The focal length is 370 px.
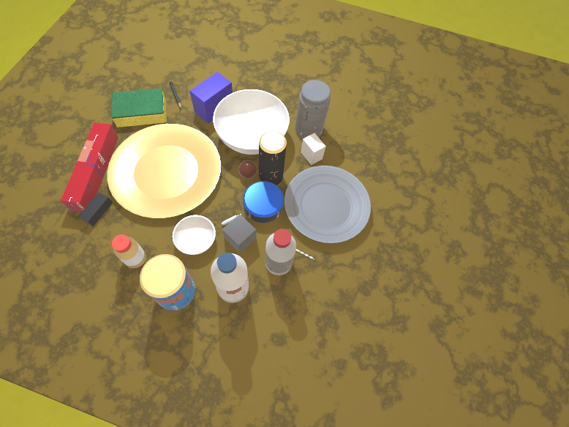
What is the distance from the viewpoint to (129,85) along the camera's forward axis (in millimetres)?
912

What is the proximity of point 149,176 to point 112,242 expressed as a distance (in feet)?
0.664

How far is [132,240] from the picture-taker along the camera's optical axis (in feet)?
2.190

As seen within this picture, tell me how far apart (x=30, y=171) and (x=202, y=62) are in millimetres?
482

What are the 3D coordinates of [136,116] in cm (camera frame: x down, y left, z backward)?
(-22.0, 33.8, -83.4)

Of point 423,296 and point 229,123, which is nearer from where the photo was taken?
point 423,296

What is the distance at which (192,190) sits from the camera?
78.7 cm

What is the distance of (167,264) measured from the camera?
2.004 feet

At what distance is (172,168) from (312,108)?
333 mm

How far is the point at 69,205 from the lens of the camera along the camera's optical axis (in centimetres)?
73.0

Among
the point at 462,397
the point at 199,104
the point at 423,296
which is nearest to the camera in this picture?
the point at 462,397

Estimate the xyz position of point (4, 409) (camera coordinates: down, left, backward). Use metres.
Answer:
(0.594, 0.850, -1.114)

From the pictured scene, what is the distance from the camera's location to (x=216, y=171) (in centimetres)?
80.1

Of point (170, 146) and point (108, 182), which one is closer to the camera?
point (108, 182)

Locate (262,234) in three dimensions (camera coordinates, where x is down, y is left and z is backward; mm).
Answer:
(44, 47, -762)

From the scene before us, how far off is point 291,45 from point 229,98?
0.298 meters

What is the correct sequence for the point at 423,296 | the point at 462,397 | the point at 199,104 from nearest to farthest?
the point at 462,397 < the point at 423,296 < the point at 199,104

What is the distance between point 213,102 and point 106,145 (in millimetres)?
252

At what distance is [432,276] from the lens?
74.6 cm

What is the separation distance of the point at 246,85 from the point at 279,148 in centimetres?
32.6

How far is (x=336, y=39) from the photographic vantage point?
1.027 m

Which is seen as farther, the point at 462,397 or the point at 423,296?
the point at 423,296

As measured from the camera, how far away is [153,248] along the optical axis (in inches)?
28.93
